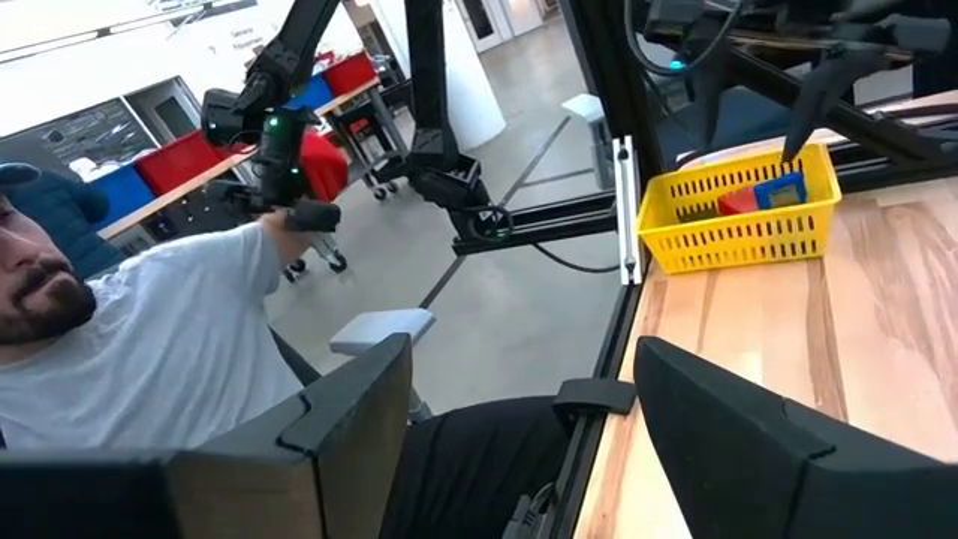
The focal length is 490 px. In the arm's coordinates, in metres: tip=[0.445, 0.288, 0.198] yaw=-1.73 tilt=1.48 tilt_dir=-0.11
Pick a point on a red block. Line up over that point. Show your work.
Red block: pixel (737, 202)
Spot straight below the gripper: below the image
Offset right in the image ~ 0.171 m
Offset up in the image ~ 0.338 m
Image right, in the arm's axes = (cos(yaw), sin(yaw)) = (cos(-1.73), sin(-1.73)) = (-0.159, -0.987)
Image up, in the arm's axes = (-sin(yaw), cos(yaw)) = (0.987, -0.159)
Move = offset right * image right + offset up * image up = 0.171 * (-0.159, -0.987) + 0.338 * (0.987, -0.159) = (0.306, -0.223) m
New position = tip + move = (0.445, 0.288) + (0.306, -0.223) = (0.751, 0.065) m
Length of the move = sqrt(0.306**2 + (-0.223)**2) = 0.379 m
Lined up before moving (within 0.02 m)? 0.379 >= 0.02, so no
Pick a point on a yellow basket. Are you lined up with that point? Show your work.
Yellow basket: pixel (780, 234)
Spot straight below the gripper: below the image
Offset right in the image ~ 0.173 m
Offset up in the image ~ 0.272 m
Image right, in the arm's axes = (cos(yaw), sin(yaw)) = (cos(-1.73), sin(-1.73)) = (-0.159, -0.987)
Image up, in the arm's axes = (-sin(yaw), cos(yaw)) = (0.987, -0.159)
Move = offset right * image right + offset up * image up = 0.173 * (-0.159, -0.987) + 0.272 * (0.987, -0.159) = (0.241, -0.214) m
New position = tip + move = (0.445, 0.288) + (0.241, -0.214) = (0.686, 0.074) m
Length of the move = sqrt(0.241**2 + (-0.214)**2) = 0.322 m
Lined up (within 0.02 m)? 0.322 >= 0.02, so no
